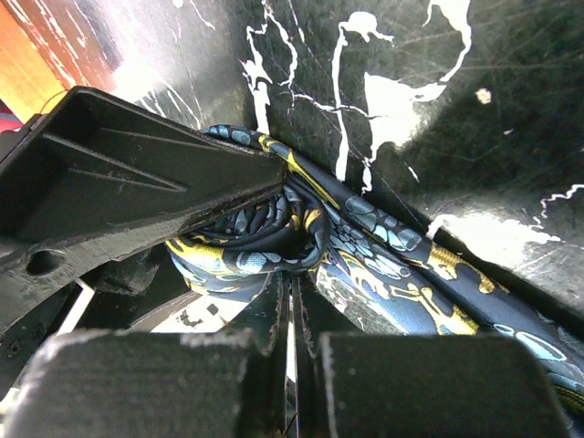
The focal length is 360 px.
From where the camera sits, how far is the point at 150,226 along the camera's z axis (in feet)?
0.386

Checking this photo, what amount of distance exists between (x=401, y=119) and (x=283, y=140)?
0.173 ft

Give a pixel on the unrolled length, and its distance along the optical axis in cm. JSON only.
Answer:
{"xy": [401, 278], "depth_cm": 11.4}

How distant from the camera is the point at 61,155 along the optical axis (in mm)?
125

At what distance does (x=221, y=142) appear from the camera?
13.4 cm

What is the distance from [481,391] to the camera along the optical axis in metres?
0.031

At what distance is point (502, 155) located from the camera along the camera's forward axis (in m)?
0.071

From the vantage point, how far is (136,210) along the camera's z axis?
122 millimetres

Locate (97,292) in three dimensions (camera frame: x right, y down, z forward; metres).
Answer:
(-0.082, 0.029, 0.147)

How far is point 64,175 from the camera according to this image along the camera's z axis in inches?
5.00

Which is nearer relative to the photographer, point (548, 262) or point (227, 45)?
point (548, 262)

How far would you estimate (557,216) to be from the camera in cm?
7.2

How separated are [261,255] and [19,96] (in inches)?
13.13

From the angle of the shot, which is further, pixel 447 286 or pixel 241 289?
pixel 241 289

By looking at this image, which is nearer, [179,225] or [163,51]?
[179,225]

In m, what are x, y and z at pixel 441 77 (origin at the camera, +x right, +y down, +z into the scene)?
(0.028, -0.028, 0.069)

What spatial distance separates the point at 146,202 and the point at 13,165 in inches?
1.63
